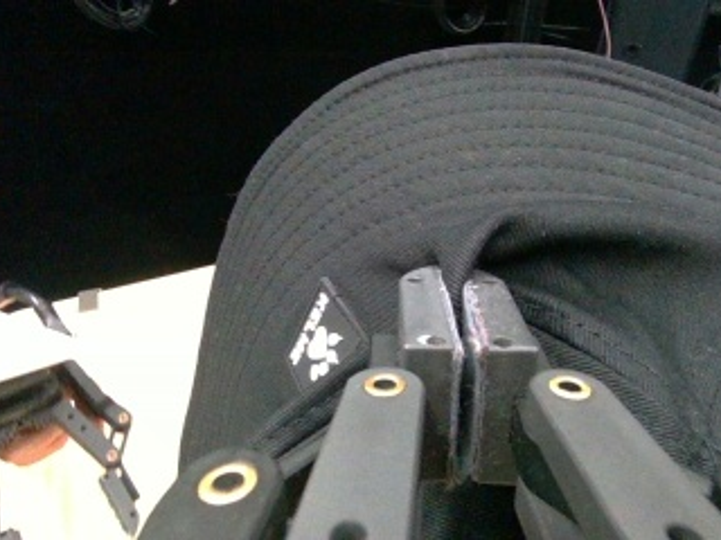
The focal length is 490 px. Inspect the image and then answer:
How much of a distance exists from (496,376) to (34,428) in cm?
31.3

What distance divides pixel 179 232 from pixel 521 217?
4.110ft

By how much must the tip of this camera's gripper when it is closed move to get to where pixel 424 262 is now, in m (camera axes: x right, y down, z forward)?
(-0.003, -0.008, 0.000)

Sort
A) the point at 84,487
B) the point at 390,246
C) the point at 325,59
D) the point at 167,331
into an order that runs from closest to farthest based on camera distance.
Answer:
1. the point at 390,246
2. the point at 84,487
3. the point at 167,331
4. the point at 325,59

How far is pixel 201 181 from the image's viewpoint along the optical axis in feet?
4.029

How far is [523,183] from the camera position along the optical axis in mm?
117

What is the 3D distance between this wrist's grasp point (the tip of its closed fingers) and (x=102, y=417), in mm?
276

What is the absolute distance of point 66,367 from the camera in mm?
308

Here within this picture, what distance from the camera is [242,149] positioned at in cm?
124.1

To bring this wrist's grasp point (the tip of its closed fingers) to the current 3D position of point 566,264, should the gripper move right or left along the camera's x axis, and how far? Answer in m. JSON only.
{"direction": "right", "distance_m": 0.030}

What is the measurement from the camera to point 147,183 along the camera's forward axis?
1.173 metres

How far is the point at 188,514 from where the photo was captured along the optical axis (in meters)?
0.053

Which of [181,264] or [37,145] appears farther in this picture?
[181,264]

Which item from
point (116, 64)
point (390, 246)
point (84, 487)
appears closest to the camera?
point (390, 246)

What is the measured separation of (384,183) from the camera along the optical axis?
129 millimetres

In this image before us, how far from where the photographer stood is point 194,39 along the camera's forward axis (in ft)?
3.566

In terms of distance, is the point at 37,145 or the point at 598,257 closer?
the point at 598,257

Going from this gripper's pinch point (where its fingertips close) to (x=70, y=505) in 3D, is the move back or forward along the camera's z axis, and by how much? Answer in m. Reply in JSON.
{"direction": "forward", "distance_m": 0.267}

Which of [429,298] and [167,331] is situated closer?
[429,298]

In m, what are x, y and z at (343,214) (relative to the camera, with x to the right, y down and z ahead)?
(-0.004, -0.015, 0.133)

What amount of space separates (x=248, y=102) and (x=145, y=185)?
311mm

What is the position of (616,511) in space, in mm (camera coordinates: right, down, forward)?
(26, 25, 48)

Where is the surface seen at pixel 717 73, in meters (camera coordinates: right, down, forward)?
(1.290, -0.713, 1.660)

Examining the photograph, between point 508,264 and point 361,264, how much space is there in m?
0.036

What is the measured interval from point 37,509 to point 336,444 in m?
0.421

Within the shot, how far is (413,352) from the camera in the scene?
77 mm
